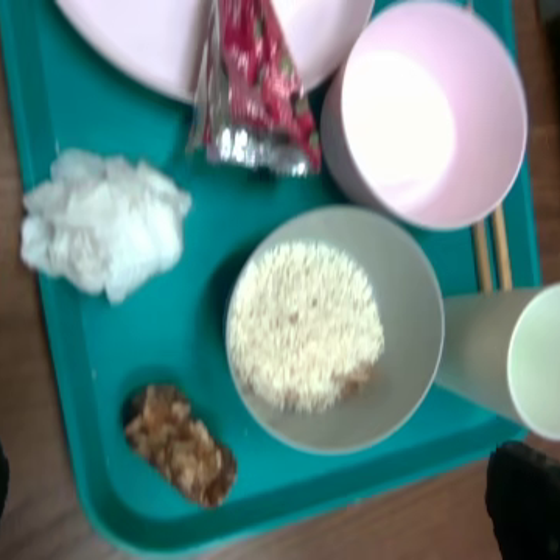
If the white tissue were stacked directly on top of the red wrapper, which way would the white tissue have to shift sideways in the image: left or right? right
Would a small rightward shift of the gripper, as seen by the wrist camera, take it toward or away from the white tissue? away from
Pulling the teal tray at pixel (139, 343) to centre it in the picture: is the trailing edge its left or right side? left
